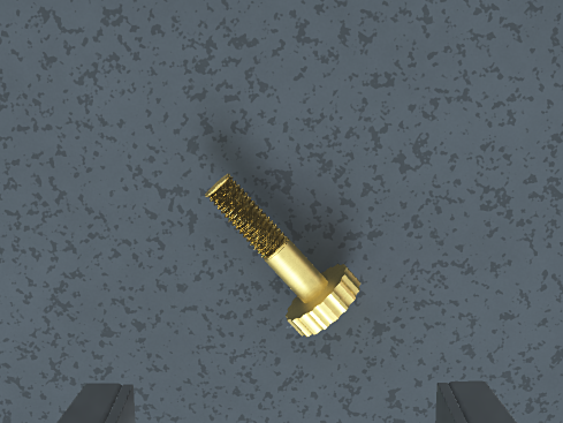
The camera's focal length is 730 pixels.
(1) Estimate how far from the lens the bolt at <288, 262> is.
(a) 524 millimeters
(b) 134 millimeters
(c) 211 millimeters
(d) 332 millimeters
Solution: c
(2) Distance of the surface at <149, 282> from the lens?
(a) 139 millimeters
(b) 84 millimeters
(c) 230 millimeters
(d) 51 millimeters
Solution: c
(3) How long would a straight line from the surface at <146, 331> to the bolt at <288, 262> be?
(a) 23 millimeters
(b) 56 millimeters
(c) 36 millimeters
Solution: b
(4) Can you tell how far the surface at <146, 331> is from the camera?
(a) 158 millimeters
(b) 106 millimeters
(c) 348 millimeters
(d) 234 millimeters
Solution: d
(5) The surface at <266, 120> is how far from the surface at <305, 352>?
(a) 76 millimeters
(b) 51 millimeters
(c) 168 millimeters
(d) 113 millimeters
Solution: a
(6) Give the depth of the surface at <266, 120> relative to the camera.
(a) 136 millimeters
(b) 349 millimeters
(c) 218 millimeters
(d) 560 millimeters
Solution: c
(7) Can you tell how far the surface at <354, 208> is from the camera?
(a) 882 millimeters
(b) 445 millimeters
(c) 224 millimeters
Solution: c
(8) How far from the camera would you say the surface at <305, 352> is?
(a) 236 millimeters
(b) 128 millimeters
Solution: a
